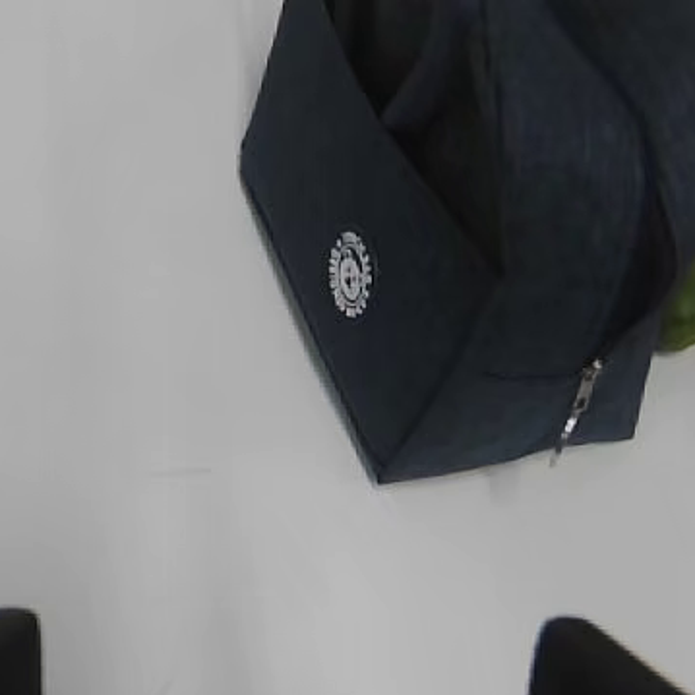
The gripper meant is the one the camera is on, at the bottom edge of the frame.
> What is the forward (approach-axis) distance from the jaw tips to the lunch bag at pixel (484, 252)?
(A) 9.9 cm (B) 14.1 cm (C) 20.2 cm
(A)
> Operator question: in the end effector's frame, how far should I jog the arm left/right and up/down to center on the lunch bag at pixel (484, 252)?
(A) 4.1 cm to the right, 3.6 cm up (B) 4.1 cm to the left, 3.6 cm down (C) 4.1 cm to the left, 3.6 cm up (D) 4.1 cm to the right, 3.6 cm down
(A)
